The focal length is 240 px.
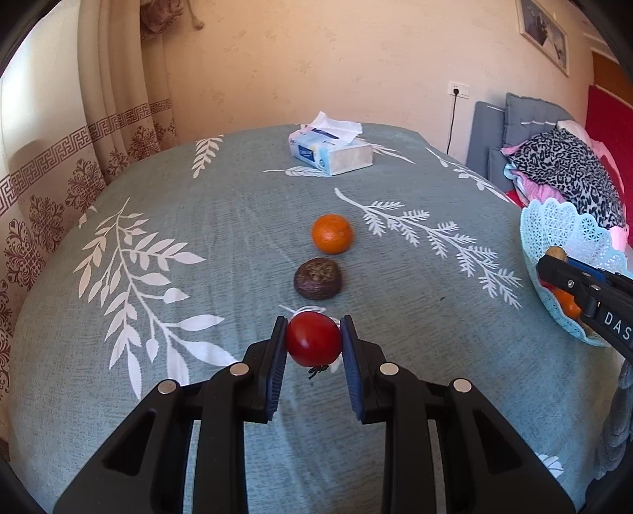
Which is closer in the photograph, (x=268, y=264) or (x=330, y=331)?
(x=330, y=331)

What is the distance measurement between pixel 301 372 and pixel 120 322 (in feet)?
0.59

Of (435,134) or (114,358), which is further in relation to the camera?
(435,134)

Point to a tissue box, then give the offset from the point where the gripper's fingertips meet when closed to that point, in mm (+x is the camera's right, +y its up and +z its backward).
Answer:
(331,152), offset (26, 194, -202)

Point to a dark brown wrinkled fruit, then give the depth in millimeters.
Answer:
(317,278), 191 millimeters

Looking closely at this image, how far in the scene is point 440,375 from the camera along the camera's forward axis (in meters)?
0.14

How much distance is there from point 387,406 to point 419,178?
378mm

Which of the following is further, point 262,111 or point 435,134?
point 435,134

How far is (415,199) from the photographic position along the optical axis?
314mm

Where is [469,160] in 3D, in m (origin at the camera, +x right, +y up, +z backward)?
(1.040, 0.673, -1.289)

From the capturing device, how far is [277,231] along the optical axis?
0.878ft

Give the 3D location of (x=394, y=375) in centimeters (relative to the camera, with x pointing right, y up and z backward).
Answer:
(2.7, -3.8, -7.2)

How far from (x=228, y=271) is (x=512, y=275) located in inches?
12.11

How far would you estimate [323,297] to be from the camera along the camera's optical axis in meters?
0.19

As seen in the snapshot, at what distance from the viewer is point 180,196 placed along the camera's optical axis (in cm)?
33.2

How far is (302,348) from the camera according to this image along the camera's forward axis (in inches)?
4.13

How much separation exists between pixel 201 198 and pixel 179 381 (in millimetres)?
264

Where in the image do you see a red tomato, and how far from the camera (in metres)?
(313, 339), 0.106 metres

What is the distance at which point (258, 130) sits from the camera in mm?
485

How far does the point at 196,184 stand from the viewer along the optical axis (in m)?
0.36

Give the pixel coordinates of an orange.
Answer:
(331, 233)
